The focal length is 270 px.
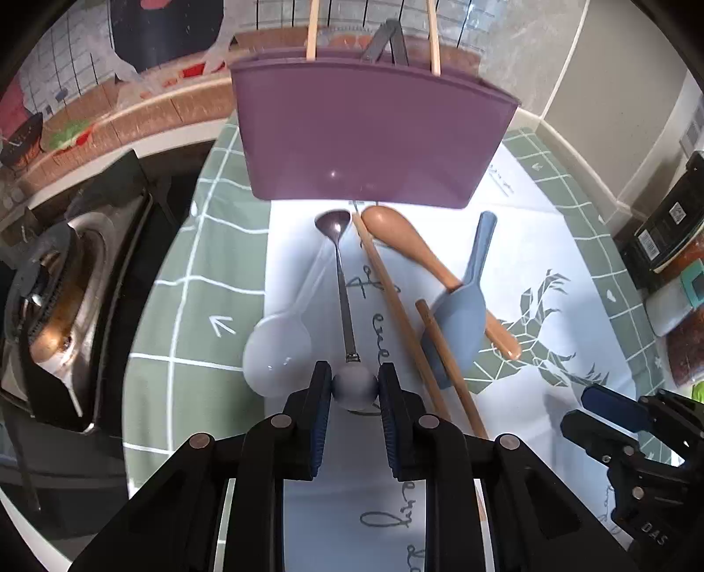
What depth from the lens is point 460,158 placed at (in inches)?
6.37

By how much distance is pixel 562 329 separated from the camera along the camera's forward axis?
16.3 cm

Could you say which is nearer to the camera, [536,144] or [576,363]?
[576,363]

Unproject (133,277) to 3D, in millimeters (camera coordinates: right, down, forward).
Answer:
(-152, -14, 142)

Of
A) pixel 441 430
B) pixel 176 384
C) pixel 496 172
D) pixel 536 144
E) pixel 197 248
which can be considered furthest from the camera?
pixel 536 144

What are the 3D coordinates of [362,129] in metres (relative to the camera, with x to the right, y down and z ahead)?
(0.006, -0.102, 0.142)

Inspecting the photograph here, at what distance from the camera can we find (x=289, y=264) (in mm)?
164

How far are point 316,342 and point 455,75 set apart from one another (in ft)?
0.769

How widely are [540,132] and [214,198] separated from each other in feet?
1.498

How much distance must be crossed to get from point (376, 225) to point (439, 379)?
108 millimetres

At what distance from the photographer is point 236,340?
132 millimetres

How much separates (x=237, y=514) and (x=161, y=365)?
0.318 feet

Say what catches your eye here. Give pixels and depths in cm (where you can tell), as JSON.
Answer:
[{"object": "green grid mat", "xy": [194, 317], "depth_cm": 12.4}, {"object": "blue rice paddle", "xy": [458, 317], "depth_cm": 14.0}, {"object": "wooden spoon", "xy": [409, 242], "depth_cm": 17.6}, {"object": "white spoon", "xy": [277, 348], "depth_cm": 13.2}, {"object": "metal spoon", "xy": [343, 291], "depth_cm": 15.9}, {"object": "gas stove", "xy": [57, 308]}]

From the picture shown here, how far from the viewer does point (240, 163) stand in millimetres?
199

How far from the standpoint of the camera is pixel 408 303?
0.159 meters

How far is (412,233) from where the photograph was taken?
17.9cm

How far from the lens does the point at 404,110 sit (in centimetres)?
13.1

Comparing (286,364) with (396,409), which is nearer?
(396,409)
